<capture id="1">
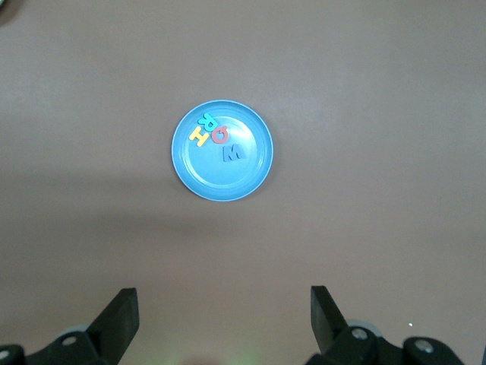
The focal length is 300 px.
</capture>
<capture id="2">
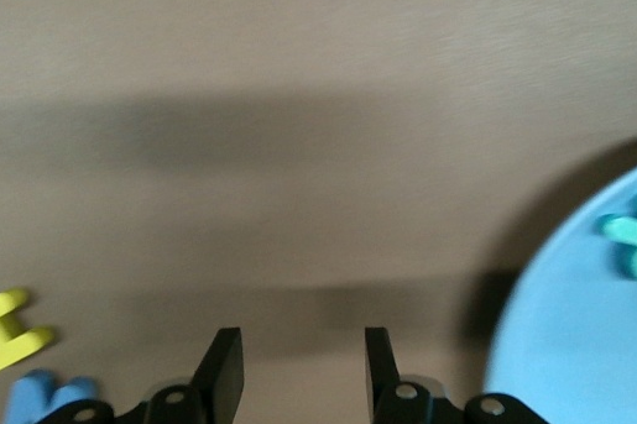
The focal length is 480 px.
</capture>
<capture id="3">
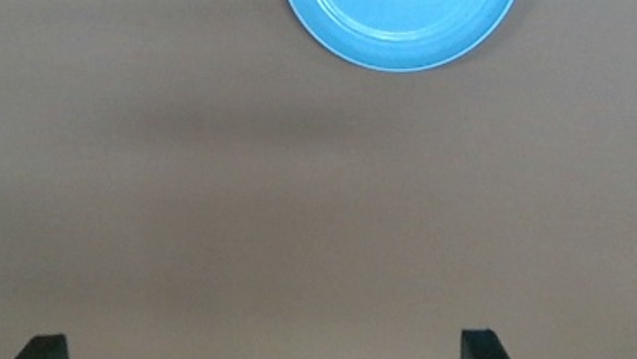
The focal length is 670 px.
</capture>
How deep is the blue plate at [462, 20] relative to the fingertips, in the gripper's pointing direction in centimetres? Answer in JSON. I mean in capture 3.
{"result_cm": 39.4}
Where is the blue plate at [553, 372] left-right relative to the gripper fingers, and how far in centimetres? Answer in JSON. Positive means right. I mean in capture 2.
{"right_cm": 10.0}
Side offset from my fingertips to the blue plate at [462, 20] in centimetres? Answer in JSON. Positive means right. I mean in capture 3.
{"right_cm": 13.9}
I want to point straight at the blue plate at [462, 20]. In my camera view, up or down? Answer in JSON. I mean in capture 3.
{"result": "up"}
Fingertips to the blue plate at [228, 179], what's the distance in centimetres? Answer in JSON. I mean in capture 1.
{"result_cm": 43.9}
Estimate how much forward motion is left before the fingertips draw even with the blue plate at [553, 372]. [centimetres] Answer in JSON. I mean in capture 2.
{"result_cm": 2.5}
